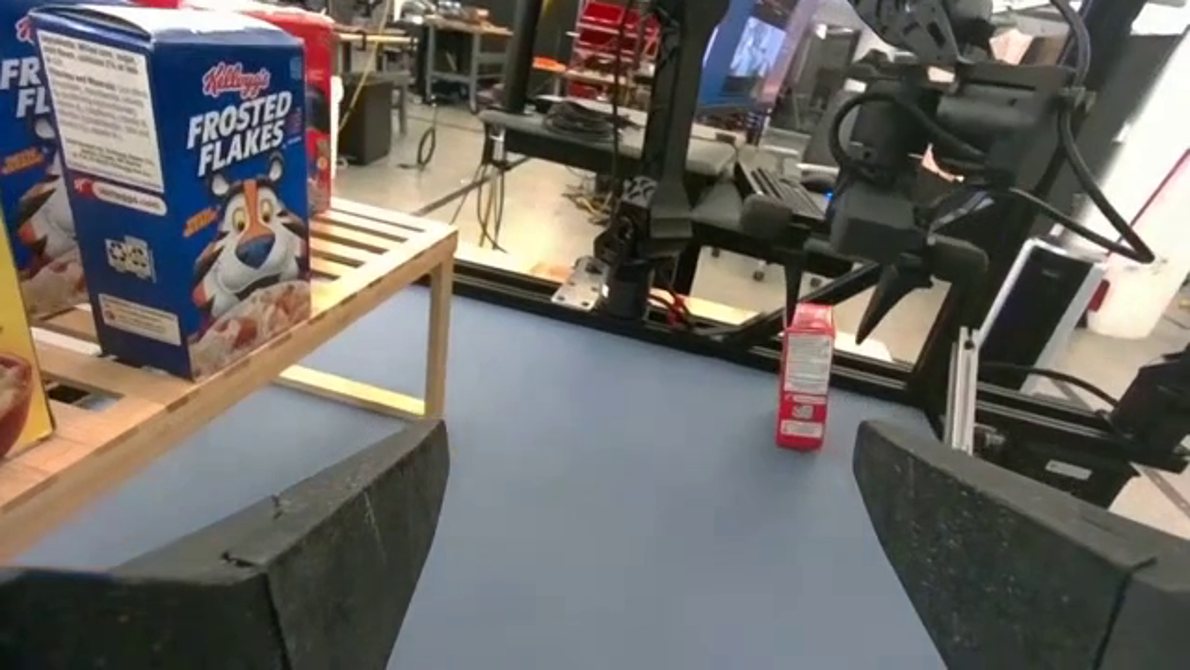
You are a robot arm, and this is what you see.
The red box located at (807, 343): how long (inches)? Roughly is fine. Answer: 5 inches
Determine whether the red box located at (807, 343) is narrower than 3.6 inches. Write 1 for yes and 0 for no. Answer: 1
Is it the blue cereal box located at (175, 80) or the red box located at (807, 343) that's farther from the camera? Answer: the red box
